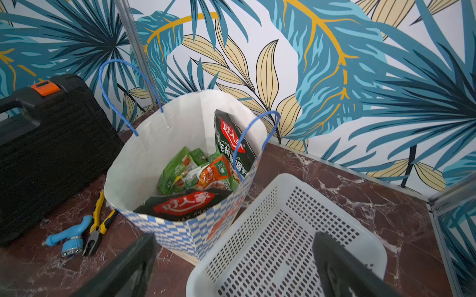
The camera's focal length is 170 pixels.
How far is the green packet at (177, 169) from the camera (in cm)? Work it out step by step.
Real span ≈ 12.7 cm
Opposite edges: (158, 189), (191, 155)
Span in the image = √((191 − 158)² + (189 − 155)²) = 47 px
Distance from the camera = focal length × real span / span in the image = 170 × 12.7 / 47 = 45.9 cm
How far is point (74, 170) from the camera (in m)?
0.484
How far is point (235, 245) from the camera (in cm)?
38.8
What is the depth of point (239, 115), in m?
0.411
